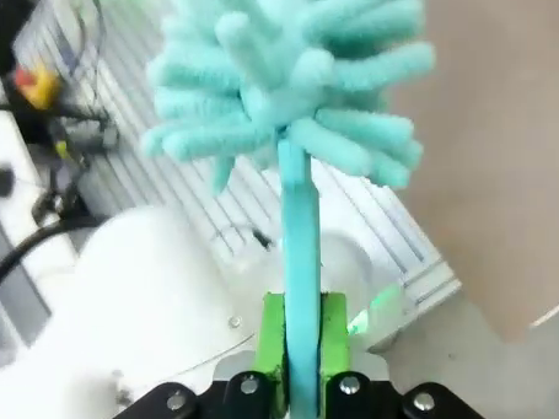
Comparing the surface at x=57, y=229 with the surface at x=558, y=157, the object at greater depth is the surface at x=57, y=229.
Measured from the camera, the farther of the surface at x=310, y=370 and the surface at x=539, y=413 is the surface at x=539, y=413.
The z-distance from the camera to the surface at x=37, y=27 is 920 mm.
